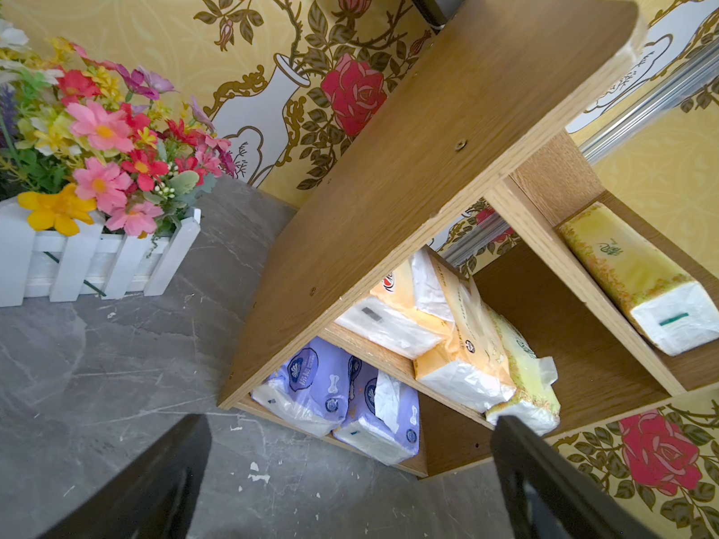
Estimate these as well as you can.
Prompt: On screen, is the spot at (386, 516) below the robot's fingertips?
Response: yes

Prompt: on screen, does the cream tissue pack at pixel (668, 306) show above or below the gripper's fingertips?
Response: above

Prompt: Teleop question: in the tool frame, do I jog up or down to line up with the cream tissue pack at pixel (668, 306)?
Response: down

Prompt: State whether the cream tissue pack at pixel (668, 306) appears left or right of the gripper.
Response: right

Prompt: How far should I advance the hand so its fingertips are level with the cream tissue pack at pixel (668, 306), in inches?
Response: 5.7 in

